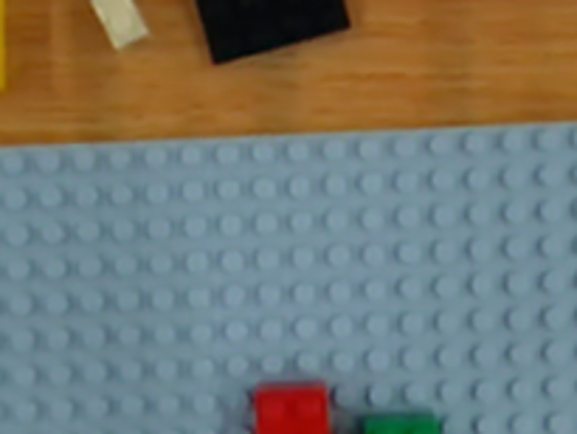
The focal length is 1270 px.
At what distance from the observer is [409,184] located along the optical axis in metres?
0.285

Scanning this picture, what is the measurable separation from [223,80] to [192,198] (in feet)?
0.091

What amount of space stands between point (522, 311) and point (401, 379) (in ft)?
0.102

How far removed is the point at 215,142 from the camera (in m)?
0.286

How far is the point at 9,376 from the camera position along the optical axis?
11.38 inches

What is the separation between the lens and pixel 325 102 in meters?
0.287

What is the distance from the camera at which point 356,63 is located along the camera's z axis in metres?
0.286

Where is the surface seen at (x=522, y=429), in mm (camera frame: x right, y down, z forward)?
(53, 48, 288)

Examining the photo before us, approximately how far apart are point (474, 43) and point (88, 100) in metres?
0.088

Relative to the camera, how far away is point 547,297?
0.943 feet

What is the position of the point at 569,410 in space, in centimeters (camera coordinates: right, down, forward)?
(6.4, 4.4, 28.9)

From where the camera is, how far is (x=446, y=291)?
0.939 feet

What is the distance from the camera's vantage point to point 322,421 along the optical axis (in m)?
0.279

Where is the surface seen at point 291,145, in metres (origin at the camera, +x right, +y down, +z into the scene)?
(0.001, -0.016, 0.285)

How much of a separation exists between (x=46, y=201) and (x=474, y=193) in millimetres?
96

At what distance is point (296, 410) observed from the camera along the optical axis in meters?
0.279

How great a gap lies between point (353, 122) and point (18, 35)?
0.257 ft
